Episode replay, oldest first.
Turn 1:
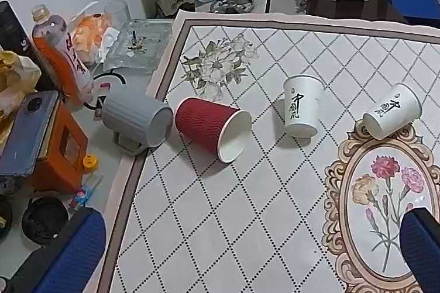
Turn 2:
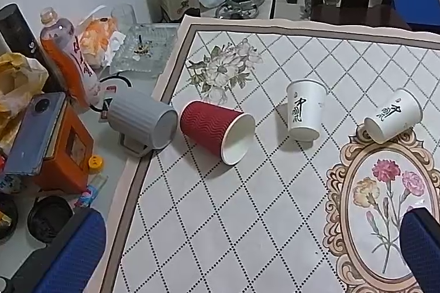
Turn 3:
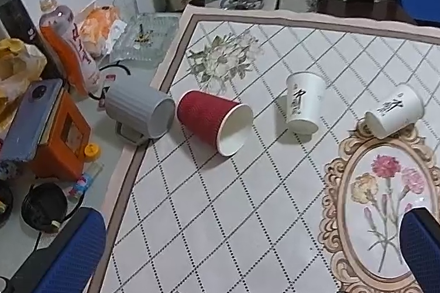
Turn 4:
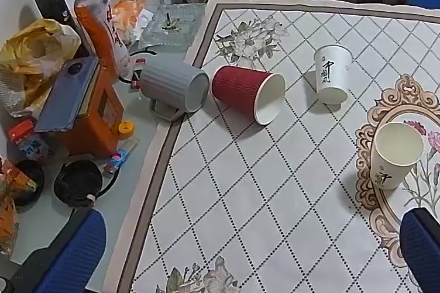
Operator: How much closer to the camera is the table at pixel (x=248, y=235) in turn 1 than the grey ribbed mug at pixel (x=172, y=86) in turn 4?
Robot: 9.1 centimeters
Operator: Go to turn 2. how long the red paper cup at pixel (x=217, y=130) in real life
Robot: about 12.2 centimeters
